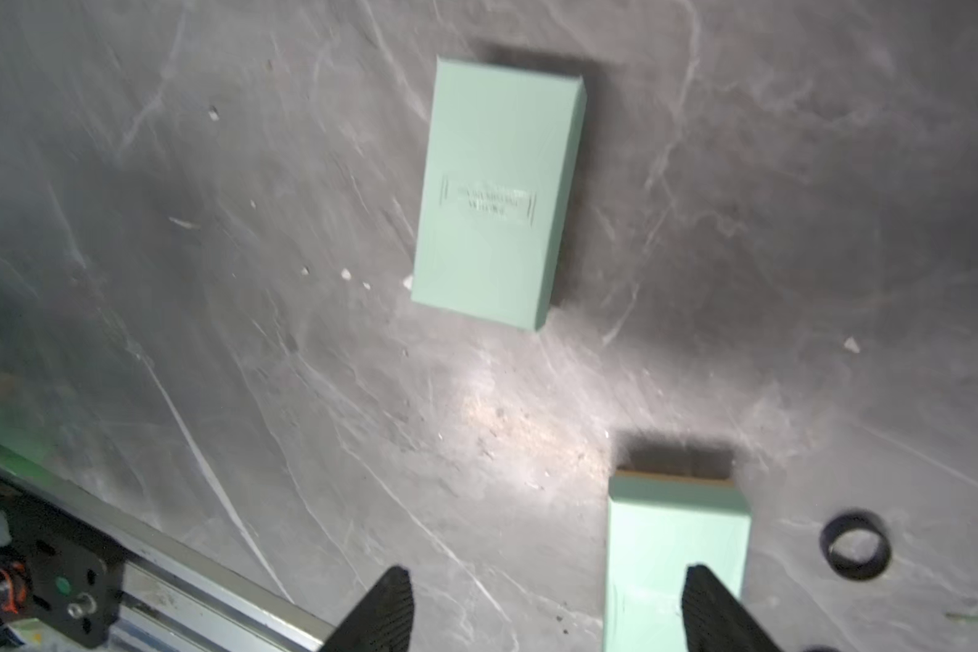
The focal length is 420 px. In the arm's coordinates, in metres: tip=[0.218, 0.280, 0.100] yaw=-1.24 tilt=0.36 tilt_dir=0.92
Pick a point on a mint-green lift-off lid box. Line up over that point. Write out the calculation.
Mint-green lift-off lid box: pixel (506, 117)
Where the gripper would land: (580, 441)
Offset right in the picture ≈ -0.025 m
Offset up in the picture ≈ 0.116 m
Picture right, in the arm's axes = (cos(yaw), sin(yaw)) = (cos(-1.24), sin(-1.24)) = (0.325, -0.946)
Picture up, in the arm's axes = (-sin(yaw), cos(yaw)) = (0.946, 0.325)
Move = offset right × picture right + offset up × picture up = -0.025 × (0.325, -0.946) + 0.116 × (0.946, 0.325) = (0.102, 0.061) m
New position = tip + move = (0.218, 0.280) + (0.102, 0.061) = (0.320, 0.341) m
Distance to move = √(0.102² + 0.061²) = 0.119 m
Lined up before moving (within 0.02 m)? 0.119 ≥ 0.02, so no
